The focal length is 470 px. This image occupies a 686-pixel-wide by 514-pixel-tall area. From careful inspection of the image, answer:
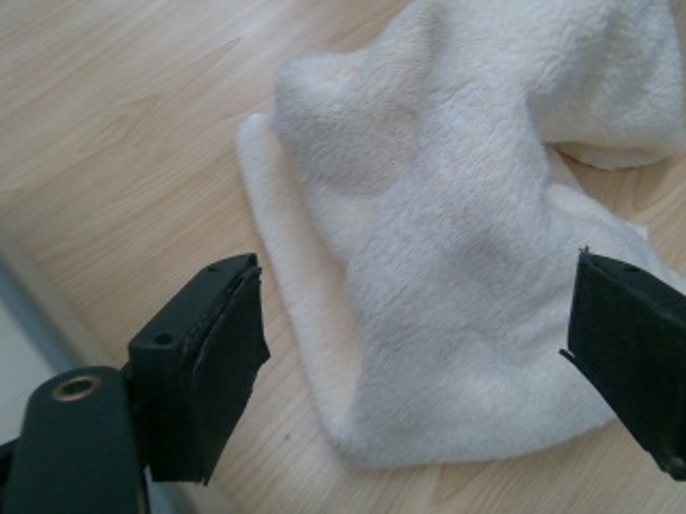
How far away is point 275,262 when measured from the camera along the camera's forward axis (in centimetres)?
24.6

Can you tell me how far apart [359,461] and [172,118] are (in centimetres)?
23.3

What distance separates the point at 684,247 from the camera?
23.1 cm

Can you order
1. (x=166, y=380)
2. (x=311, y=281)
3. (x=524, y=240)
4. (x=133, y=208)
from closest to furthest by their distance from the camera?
(x=166, y=380) < (x=524, y=240) < (x=311, y=281) < (x=133, y=208)

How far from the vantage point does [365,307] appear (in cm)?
17.3

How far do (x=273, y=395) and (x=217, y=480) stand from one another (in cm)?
4.2

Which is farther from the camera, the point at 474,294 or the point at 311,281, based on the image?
the point at 311,281

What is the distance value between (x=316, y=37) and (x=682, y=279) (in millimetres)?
268

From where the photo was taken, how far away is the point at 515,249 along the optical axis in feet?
0.53

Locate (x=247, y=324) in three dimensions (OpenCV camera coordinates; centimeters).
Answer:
(-1.8, 1.3, 9.1)

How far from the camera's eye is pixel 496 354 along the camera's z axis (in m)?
0.18

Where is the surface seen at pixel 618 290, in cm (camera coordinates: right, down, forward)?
(5.0, 0.6, 8.2)

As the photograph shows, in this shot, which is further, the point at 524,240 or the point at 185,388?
the point at 524,240

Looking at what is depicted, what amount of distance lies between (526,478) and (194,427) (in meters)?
0.17

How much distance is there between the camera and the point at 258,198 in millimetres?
264

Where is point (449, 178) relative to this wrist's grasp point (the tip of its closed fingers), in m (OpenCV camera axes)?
(0.022, -0.036, 0.052)

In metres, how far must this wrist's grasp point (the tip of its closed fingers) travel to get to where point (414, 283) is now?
0.05

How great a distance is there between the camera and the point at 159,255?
25.5 cm

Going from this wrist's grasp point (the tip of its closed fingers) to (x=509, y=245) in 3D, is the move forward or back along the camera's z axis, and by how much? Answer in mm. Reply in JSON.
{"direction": "forward", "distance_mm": 49}

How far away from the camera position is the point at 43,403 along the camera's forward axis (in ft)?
0.21

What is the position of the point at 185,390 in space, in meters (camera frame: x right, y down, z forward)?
(-0.023, 0.019, 0.068)

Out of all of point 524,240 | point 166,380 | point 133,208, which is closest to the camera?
point 166,380

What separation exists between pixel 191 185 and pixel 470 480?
21.3 cm

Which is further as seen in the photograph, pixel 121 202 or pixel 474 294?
pixel 121 202

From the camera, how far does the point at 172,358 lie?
2.63 inches

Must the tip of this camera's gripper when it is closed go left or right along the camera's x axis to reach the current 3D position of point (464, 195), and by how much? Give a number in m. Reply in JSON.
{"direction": "right", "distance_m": 0.027}
